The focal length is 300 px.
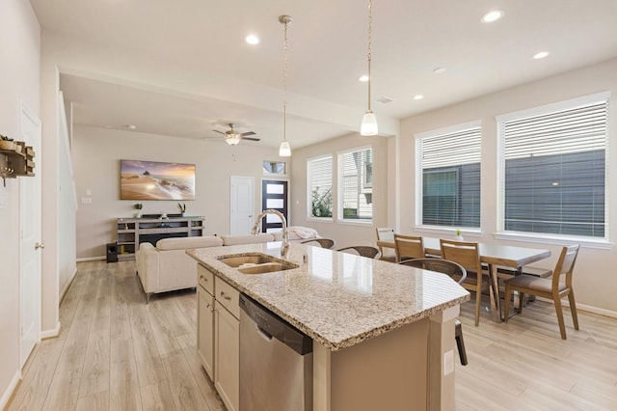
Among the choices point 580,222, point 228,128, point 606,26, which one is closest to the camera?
point 606,26

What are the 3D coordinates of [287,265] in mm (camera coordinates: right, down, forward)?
(-149, 432, 2133)

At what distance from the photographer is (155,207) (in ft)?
23.6

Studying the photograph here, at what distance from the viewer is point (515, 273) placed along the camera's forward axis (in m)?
3.41

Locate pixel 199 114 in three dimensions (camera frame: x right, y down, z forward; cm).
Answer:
(-197, -164, 537)

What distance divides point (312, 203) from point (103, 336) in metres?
6.13

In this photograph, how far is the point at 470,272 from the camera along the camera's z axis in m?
3.60

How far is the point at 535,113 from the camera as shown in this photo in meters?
4.10

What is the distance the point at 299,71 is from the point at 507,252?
3306 mm

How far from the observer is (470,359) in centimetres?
251

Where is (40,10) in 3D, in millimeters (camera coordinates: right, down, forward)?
(-2408, -1751, 2670)

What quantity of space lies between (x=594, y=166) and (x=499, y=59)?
1797 millimetres

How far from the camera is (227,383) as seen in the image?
1.81 meters

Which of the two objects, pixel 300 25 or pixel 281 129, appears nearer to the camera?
pixel 300 25

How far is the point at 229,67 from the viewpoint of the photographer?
374 cm

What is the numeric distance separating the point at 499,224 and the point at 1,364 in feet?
18.3

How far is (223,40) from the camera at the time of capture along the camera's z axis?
3127 mm

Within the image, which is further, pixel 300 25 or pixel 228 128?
pixel 228 128

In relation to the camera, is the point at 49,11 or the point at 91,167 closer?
the point at 49,11

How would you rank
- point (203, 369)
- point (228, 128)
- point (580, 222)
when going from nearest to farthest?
point (203, 369), point (580, 222), point (228, 128)

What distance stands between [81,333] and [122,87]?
277cm

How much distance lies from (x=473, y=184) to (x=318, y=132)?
341cm

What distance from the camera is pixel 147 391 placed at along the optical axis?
2107mm
